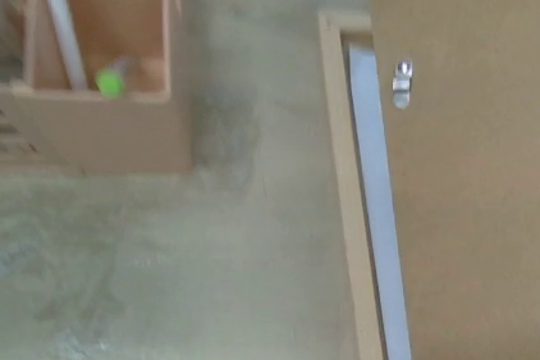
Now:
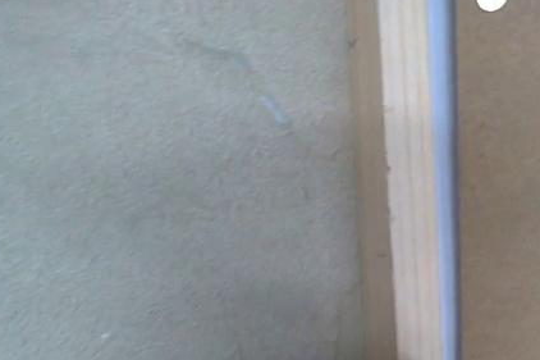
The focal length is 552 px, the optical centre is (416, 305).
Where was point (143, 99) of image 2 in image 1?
[257, 232]
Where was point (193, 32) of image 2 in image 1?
[275, 207]
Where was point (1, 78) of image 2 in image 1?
[213, 231]
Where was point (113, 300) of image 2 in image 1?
[246, 305]
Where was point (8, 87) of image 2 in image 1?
[214, 234]
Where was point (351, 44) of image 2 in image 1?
[338, 201]
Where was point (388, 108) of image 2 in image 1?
[349, 222]
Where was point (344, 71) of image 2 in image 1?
[335, 212]
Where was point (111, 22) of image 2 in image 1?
[247, 208]
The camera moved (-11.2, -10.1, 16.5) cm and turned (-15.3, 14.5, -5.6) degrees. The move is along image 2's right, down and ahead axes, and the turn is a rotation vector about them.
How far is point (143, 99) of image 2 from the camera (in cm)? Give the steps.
Match in image 1: (257, 232)
Lens distortion: small
With the camera's turn undone = (257, 232) rotated by (15.3, -14.5, 5.6) degrees = (85, 26)
Shift in y = 26 − 99 = -73 px
Pixels from centre = 26 − 305 = -279 px
Depth = (focal length × move down − pixels from centre × move ahead) / shift = (552 × (-10.1) − (-279) × 16.5) / (-73) = (-5575.2 − (-4603.5)) / (-73) = -971.7 / (-73) = 13.3 cm
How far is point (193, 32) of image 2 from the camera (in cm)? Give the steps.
Match in image 1: (275, 207)
Lens distortion: small
With the camera's turn undone = (275, 207) rotated by (15.3, -14.5, 5.6) degrees = (109, -3)
Shift in x = 109 − 193 = -84 px
Pixels from centre = 109 − 416 = -307 px
Depth = (focal length × move right − pixels from centre × move ahead) / shift = (552 × (-11.2) − (-307) × 16.5) / (-84) = (-6182.4 − (-5065.5)) / (-84) = -1116.9 / (-84) = 13.3 cm
